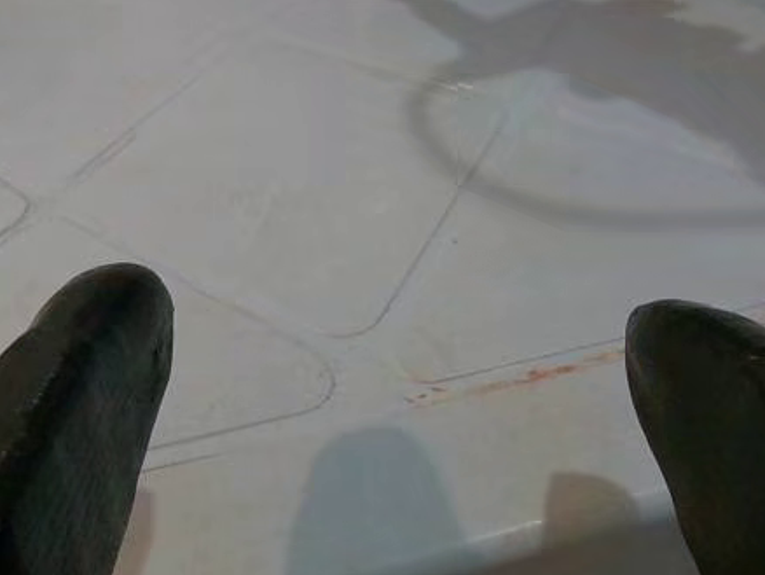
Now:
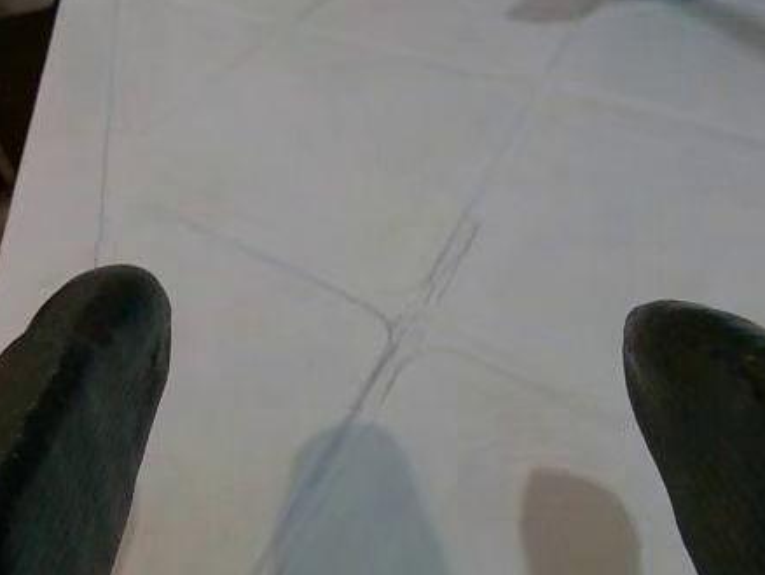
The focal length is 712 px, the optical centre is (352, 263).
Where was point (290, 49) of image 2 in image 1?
[77, 12]
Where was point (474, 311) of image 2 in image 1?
[93, 194]
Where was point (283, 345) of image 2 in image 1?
out of view
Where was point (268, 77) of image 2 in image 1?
[46, 35]
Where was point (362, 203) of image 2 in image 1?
[60, 124]
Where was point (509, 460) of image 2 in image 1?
[56, 286]
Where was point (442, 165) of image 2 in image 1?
[138, 95]
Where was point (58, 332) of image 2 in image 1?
on the gripper
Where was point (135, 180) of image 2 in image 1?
out of view
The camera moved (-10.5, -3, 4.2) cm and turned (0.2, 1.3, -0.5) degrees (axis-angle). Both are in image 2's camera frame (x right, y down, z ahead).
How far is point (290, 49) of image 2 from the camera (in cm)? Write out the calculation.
Match in image 1: (77, 12)
Lens distortion: small
With the camera's turn undone = (77, 12) rotated by (-0.2, -1.3, 0.5) degrees = (61, 10)
Shift in x = 61 - 290 = -229 px
Pixels from centre = 61 - 352 = -291 px
Depth = (focal length * move right - pixels from centre * move ahead) / shift = (712 * (-10.5) - (-291) * 4.2) / (-229) = (-7476 - (-1222.2)) / (-229) = -6253.8 / (-229) = 27.3 cm
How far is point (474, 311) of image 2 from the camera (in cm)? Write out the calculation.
Match in image 1: (93, 194)
Lens distortion: small
With the camera's turn undone = (93, 194) rotated by (-0.2, -1.3, 0.5) degrees = (75, 194)
Shift in x = 75 - 474 = -399 px
Pixels from centre = 75 - 352 = -277 px
Depth = (focal length * move right - pixels from centre * move ahead) / shift = (712 * (-10.5) - (-277) * 4.2) / (-399) = (-7476 - (-1163.4)) / (-399) = -6312.6 / (-399) = 15.8 cm
